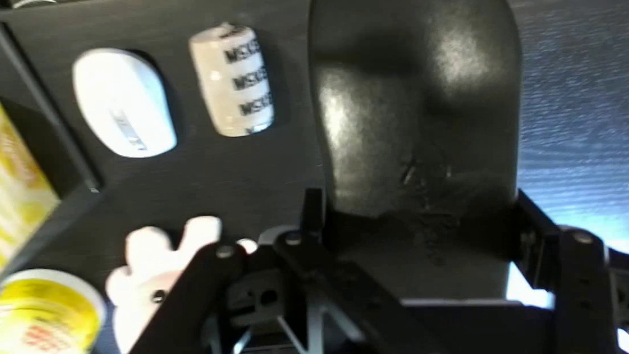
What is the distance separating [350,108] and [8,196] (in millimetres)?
333

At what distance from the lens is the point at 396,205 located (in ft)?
0.469

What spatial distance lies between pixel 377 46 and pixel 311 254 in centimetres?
6.7

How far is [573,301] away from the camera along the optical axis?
0.086m

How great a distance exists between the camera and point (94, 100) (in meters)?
0.341

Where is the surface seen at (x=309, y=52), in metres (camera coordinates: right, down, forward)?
(-0.002, -0.040, 0.134)

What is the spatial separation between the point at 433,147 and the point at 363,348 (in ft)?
0.253

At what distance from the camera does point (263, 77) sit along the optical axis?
1.104 ft

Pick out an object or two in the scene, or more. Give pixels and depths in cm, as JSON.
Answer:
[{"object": "black eyeglass case", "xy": [419, 93], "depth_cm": 13.2}]

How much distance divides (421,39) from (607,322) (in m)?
0.089

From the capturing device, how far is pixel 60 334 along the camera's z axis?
1.318 ft

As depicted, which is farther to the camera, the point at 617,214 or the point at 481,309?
the point at 617,214

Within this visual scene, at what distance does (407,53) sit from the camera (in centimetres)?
13.0

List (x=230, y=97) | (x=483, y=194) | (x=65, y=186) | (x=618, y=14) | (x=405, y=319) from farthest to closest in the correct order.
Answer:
(x=65, y=186), (x=618, y=14), (x=230, y=97), (x=483, y=194), (x=405, y=319)

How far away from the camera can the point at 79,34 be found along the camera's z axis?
0.345m

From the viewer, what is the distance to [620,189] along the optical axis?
0.451m

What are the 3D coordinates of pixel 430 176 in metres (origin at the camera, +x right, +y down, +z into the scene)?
(0.039, 0.000, 0.140)

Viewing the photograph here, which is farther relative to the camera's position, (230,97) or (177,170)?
(177,170)
